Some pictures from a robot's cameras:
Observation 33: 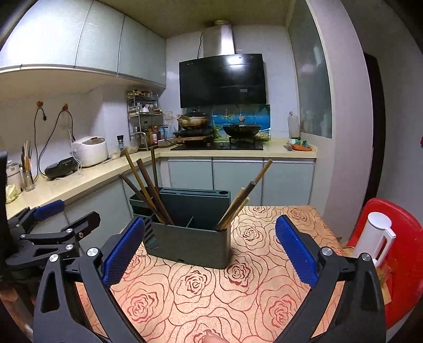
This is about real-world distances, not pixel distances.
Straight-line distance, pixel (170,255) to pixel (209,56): 172.6 centimetres.
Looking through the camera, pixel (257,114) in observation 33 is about 150.6 centimetres away.
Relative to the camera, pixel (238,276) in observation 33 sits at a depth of 29.5 centimetres.
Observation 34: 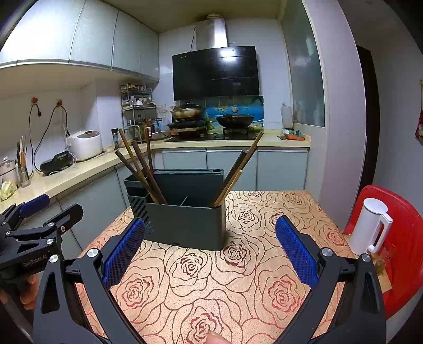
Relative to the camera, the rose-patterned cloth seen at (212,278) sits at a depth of 26.0 centimetres.
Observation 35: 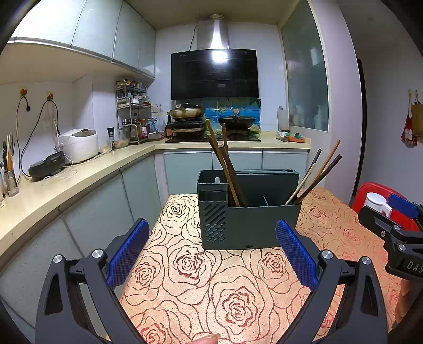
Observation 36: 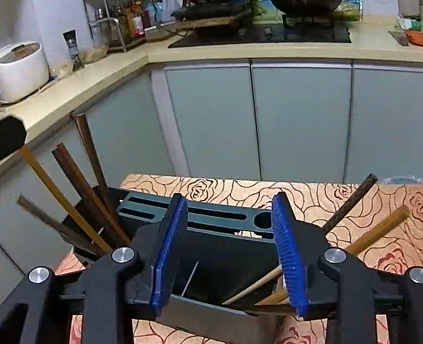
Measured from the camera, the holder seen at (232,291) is 28.3 centimetres away.
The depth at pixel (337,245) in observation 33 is 30.9 centimetres.
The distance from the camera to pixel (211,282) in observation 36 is 28.5 centimetres.
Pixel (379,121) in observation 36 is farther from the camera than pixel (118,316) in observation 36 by 85.4 centimetres.
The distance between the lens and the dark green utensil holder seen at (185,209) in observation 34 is 30.5 centimetres.
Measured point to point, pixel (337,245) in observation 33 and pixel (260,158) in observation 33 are 83.3 centimetres apart.
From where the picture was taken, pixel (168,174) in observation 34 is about 33.7 centimetres away.
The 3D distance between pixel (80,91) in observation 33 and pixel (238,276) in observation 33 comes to 169.3 centimetres.
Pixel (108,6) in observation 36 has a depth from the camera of 117.1 centimetres.
